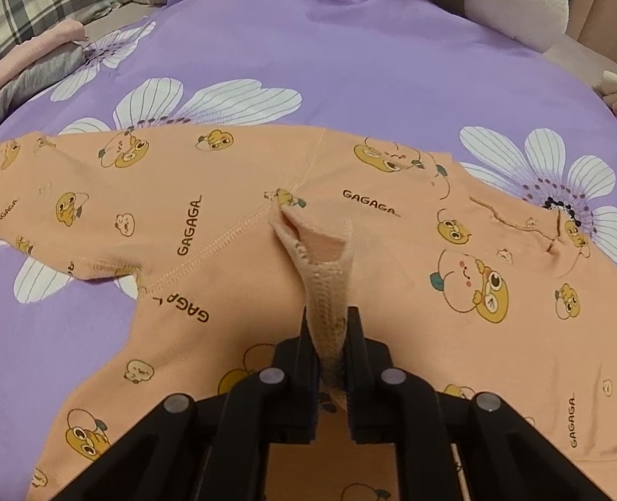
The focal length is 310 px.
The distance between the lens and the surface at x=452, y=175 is 19 cm.
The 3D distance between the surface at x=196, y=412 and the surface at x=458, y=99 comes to 30 cm.
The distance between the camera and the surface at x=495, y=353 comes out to 13 cm.
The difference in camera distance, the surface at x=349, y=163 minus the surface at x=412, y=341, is 5 cm.
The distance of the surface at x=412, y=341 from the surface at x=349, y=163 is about 11 cm.
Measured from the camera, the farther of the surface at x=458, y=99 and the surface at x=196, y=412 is the surface at x=458, y=99.
